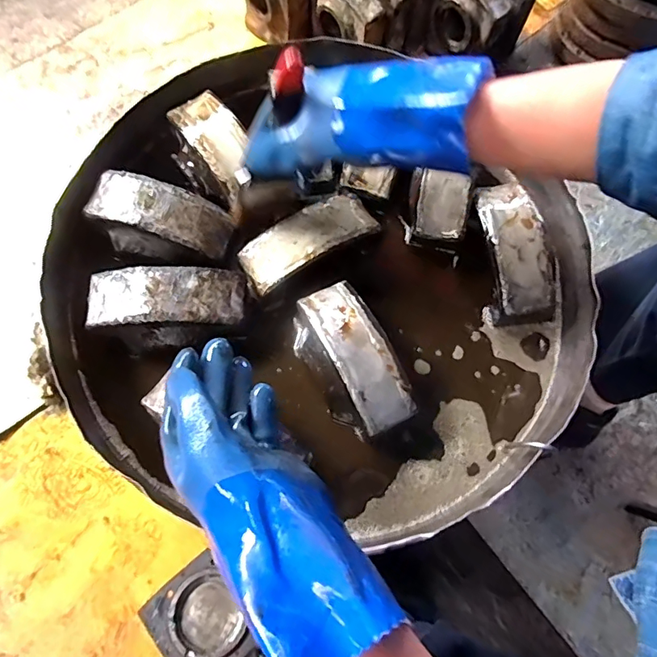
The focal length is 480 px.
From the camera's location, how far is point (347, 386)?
0.47m

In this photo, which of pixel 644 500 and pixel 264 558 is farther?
pixel 644 500

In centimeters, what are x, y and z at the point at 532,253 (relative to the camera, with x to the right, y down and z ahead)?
(22.1, -8.2, 51.8)

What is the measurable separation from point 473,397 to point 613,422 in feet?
1.63

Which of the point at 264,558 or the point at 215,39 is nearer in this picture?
the point at 264,558

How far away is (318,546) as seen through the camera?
27.2 cm

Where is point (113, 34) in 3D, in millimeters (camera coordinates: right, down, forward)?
(-495, -677, 1100)

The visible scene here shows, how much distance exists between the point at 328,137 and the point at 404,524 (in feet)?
1.25

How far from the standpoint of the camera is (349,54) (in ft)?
2.00

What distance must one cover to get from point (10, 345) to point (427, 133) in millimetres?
860

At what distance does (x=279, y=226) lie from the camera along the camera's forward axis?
0.52m

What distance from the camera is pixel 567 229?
57.0cm

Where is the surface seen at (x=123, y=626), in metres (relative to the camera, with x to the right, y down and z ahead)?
(-0.333, 0.485, 0.777)

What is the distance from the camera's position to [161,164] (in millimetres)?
607

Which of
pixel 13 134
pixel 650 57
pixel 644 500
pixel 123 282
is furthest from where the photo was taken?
pixel 13 134

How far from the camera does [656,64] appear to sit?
309mm

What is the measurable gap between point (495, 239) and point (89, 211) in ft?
1.45

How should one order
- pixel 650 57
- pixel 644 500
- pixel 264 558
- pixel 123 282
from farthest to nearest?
1. pixel 644 500
2. pixel 123 282
3. pixel 650 57
4. pixel 264 558

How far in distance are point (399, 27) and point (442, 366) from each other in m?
0.79

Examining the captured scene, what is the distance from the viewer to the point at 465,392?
537mm

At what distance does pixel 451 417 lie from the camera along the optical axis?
52.8 cm

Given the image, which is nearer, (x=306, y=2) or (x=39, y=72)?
(x=306, y=2)

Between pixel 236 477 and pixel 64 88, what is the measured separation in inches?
44.15
